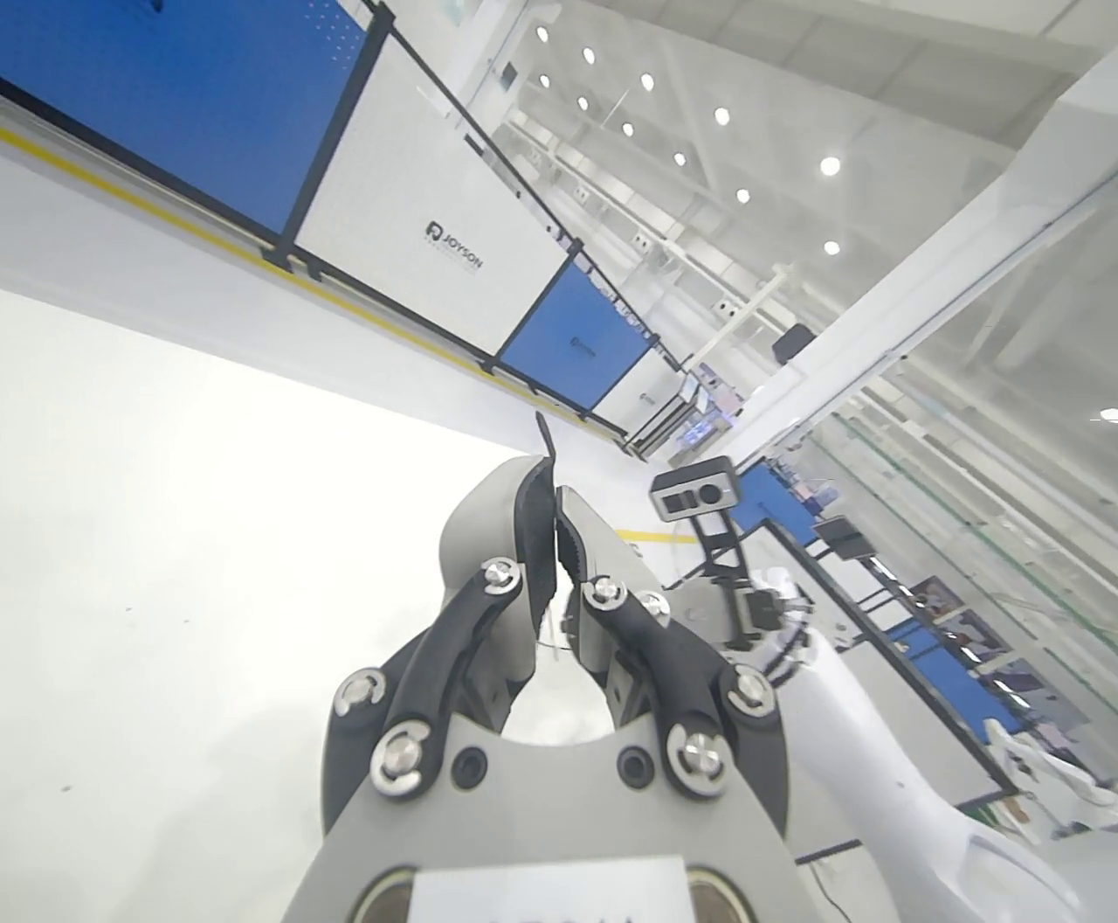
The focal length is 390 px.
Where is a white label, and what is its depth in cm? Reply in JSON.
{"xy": [615, 889], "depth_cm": 4.9}
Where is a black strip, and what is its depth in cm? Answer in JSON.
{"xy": [367, 56], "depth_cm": 140.5}
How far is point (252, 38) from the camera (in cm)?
126.9
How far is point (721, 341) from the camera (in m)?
4.54
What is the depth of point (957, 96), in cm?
255.0
